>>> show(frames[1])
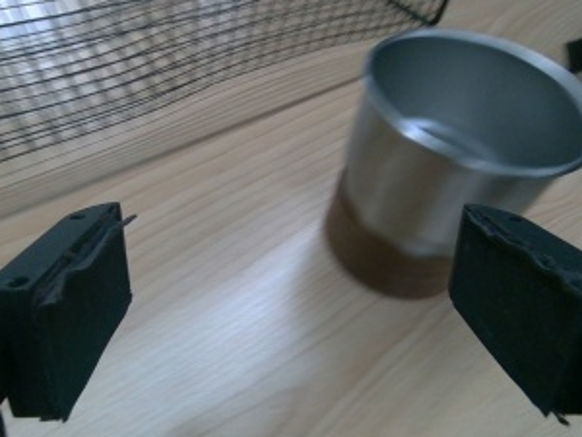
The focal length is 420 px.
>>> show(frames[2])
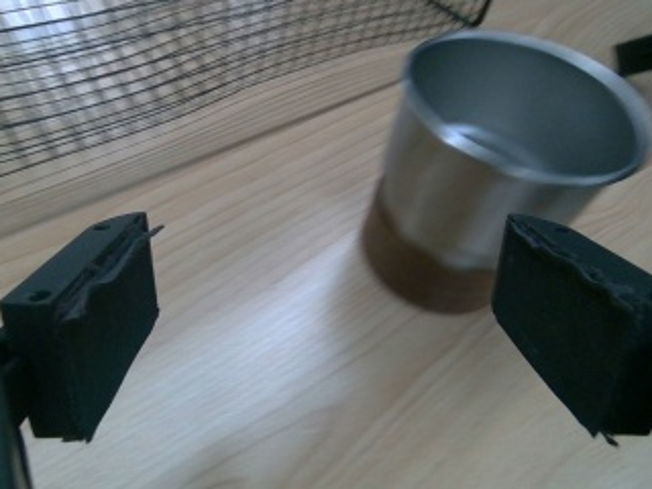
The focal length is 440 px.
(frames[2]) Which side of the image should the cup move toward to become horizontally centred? left
